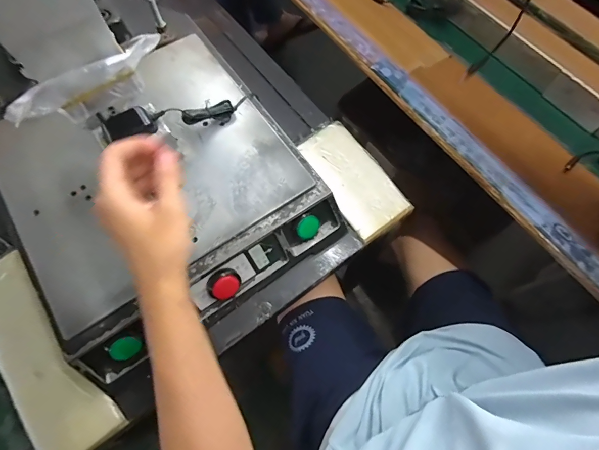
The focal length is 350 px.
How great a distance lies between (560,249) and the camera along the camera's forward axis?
441 millimetres

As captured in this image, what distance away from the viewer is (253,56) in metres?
0.67

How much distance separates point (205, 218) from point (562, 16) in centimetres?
62.8

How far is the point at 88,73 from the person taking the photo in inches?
12.66

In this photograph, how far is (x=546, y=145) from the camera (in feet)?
1.62

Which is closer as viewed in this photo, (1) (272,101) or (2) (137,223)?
(2) (137,223)

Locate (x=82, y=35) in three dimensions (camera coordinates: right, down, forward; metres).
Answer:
(-0.180, -0.158, 0.292)

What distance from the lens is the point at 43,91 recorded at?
0.30 meters

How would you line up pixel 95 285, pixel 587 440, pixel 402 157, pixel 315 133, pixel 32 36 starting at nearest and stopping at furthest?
pixel 587 440
pixel 32 36
pixel 95 285
pixel 315 133
pixel 402 157

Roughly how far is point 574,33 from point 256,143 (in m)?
0.52

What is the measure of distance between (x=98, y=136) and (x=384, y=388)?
0.51 metres

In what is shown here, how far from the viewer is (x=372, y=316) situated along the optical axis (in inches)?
46.29

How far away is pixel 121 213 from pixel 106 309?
0.648 ft

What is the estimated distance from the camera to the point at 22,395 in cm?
45.0

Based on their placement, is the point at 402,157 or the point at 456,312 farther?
the point at 402,157

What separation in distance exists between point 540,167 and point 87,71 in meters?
0.57

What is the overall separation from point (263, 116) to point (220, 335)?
0.33 m

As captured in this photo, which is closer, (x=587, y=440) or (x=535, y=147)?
(x=587, y=440)

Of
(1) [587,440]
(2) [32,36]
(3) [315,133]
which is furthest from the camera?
(3) [315,133]

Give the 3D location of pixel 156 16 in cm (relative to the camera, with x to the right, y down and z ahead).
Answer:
(-23.2, -34.0, 56.7)

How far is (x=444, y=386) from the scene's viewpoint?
1.585ft

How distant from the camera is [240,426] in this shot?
0.35 metres

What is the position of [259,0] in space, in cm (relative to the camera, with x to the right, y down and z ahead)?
(-15.2, -85.7, 131.6)
